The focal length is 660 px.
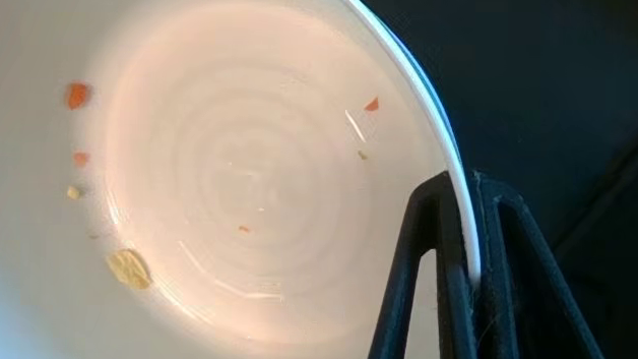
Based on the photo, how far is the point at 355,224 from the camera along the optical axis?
164 mm

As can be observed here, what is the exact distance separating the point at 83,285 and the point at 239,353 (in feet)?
0.140

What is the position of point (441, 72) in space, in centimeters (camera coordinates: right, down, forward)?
(5.4, -4.7, 28.9)

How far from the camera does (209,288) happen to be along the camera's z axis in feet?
0.592

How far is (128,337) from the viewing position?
0.174m

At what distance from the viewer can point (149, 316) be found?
0.179 m

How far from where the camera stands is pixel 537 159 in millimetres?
275

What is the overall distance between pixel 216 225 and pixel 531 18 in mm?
177

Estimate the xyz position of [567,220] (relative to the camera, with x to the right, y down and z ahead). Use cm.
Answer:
(10.7, 1.8, 27.1)

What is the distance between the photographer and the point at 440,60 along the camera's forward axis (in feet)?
0.949

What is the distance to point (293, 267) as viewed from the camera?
0.173 metres

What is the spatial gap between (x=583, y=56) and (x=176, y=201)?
0.616ft

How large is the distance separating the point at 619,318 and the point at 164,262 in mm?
198

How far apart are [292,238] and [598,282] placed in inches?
6.62

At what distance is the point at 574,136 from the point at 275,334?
16.5 cm

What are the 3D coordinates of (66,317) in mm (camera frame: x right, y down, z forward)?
(-62, 35, 170)

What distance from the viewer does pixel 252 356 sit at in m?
0.177

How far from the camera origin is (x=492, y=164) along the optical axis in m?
0.281
